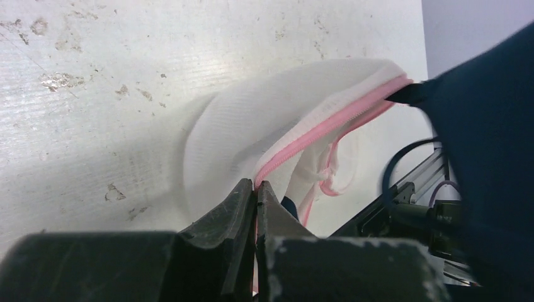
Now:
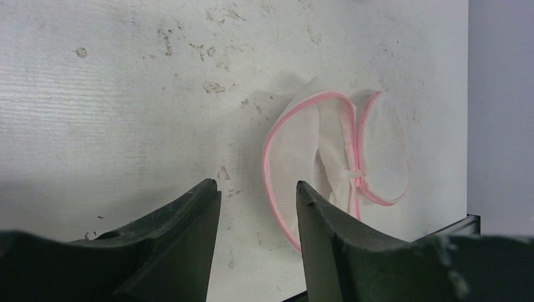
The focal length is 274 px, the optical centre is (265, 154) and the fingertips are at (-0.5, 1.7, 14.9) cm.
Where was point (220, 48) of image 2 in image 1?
[54, 19]
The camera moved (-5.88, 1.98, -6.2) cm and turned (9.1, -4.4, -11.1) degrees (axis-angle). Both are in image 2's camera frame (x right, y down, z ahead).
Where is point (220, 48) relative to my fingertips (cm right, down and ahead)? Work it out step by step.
Same point in image 1: (54, 19)
Lens distortion: small
With the camera's turn undone = (54, 19) rotated by (-9.1, 4.4, 11.1) degrees = (120, 43)
Disparity in x = 120 - 220 = -100 px
Pixels from centre = 120 - 265 = -145 px
Depth = (focal length × move right - pixels from centre × move ahead) / disparity = (274 × (-5.88) - (-145) × (-6.2)) / (-100) = (-1611.12 - 899) / (-100) = -2510.12 / (-100) = 25.1 cm
Right of the camera = (x - centre x) × depth / focal length = (220 - 265) × 25.1 / 274 = -4.1 cm
Down from the camera = (y - centre y) × depth / focal length = (48 - 154) × 25.1 / 274 = -9.7 cm
From the fingertips = (right, down, depth) - fingertips = (-4.1, -9.7, 25.1) - (-0.5, 1.7, 14.9) = (-3.6, -11.4, 10.2) cm
Between the fingers? no
